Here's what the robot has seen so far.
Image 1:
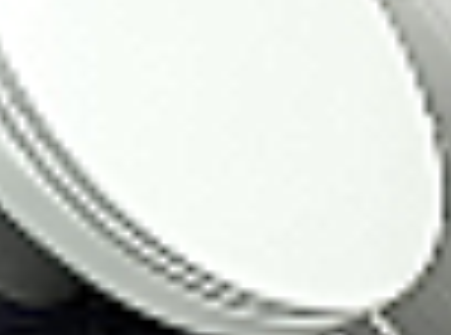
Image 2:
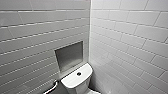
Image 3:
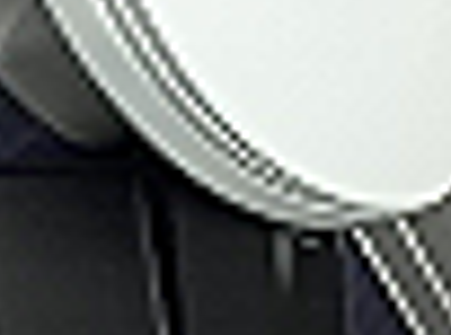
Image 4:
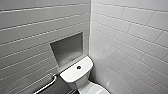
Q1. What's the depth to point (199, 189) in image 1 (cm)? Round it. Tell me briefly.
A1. 58 cm.

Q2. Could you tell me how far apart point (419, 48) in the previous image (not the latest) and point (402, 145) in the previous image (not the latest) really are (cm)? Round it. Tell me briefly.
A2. Just about 9 cm.

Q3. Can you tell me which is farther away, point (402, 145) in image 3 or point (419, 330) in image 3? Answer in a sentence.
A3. Point (419, 330) in image 3, it's more distant.

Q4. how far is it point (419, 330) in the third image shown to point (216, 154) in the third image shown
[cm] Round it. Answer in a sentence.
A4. It comes to 92 cm.

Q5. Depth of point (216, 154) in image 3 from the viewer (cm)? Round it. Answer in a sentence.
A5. It's 64 cm away.

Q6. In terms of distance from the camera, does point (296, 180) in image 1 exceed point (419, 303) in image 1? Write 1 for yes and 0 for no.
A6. 0

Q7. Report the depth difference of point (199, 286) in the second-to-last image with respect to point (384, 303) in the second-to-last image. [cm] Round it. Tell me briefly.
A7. Something like -54 cm.

